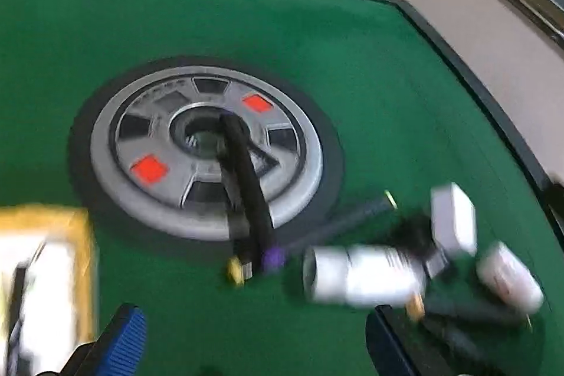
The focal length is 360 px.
how wide is the white bottle seen at column 361, row 277, more than 3 inches? (yes/no)
Answer: No.
Depth to the white bottle seen at column 361, row 277, please. Answer in inches. A rough figure will do.
Answer: 8
